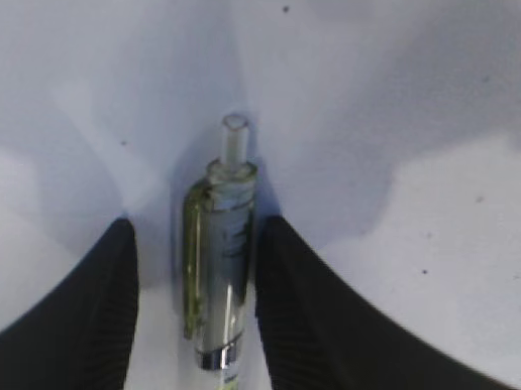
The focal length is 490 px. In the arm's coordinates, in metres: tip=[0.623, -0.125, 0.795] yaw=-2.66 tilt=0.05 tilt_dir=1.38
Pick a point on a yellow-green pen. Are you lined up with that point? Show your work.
Yellow-green pen: at (219, 248)
Where the gripper would land: (195, 232)
Error right in the image ≈ 0.006 m
Error up in the image ≈ 0.005 m, ignoring height (the point only appears below the landing spot because of the viewpoint)
Image right, in the arm's axes = (cos(yaw), sin(yaw)) = (cos(-2.66), sin(-2.66)) = (-0.886, -0.463)
Image up, in the arm's axes = (-sin(yaw), cos(yaw)) = (0.463, -0.886)
Move = error right × image right + error up × image up = 0.006 × (-0.886, -0.463) + 0.005 × (0.463, -0.886) = (-0.003, -0.007) m
Target = tip + move = (0.623, -0.125) + (-0.003, -0.007) = (0.620, -0.132) m
Distance to move = √((-0.003)² + (-0.007)²) = 0.008 m
Lined up (within 0.02 m)? 0.008 < 0.02, so yes
